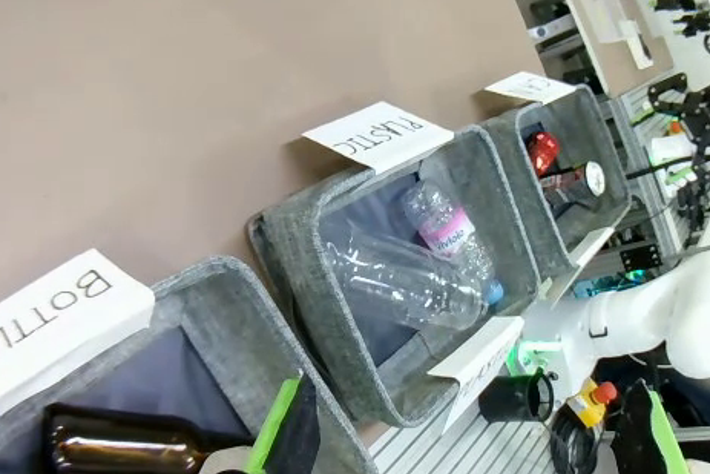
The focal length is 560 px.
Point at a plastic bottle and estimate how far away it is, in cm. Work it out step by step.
Pixel: (447, 230)
Endpoints: (415, 186), (499, 299)
Size in the image = √((499 − 415)² + (299 − 186)²) = 141 px
True size ≈ 17.0 cm
Depth = focal length × true size / size in the image = 560 × 17.0 / 141 = 67.5 cm
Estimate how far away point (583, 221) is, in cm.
90.8
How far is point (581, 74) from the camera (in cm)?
295.6
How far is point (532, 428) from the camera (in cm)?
101.0
